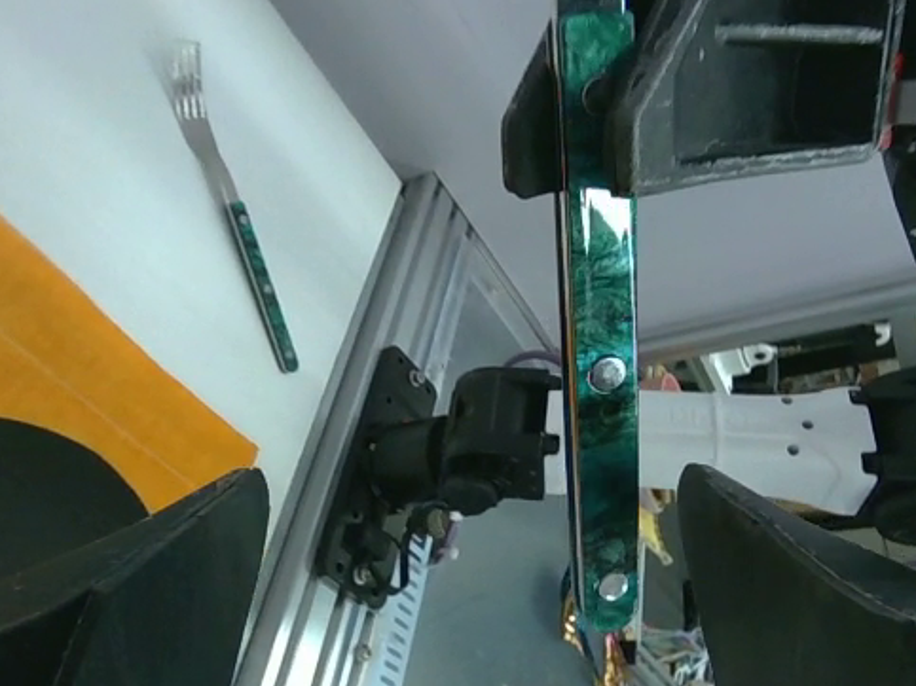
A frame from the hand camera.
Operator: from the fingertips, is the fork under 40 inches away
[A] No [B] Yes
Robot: [B]
